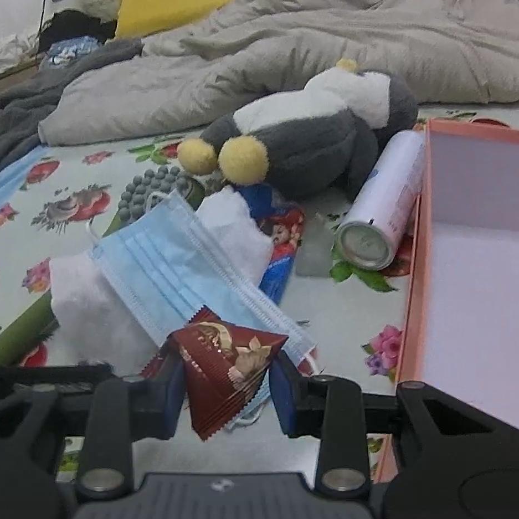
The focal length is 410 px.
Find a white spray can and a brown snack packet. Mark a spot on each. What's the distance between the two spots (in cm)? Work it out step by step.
White spray can: pixel (378, 209), depth ≈ 35.1 cm
Brown snack packet: pixel (225, 369), depth ≈ 13.1 cm
Gap across the image ≈ 16.1 cm
Depth gap = 35.1 - 13.1 = 22.0 cm
Straight-line distance = √(gap across the image² + depth gap²) = √(16.1² + 22.0²) = 27.3 cm
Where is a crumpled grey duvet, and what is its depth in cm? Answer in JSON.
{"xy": [328, 54], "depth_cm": 58.3}
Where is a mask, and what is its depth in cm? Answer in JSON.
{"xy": [179, 275], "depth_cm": 31.8}
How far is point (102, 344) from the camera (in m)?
0.31
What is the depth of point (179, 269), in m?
0.32
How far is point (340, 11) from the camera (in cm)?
75.7
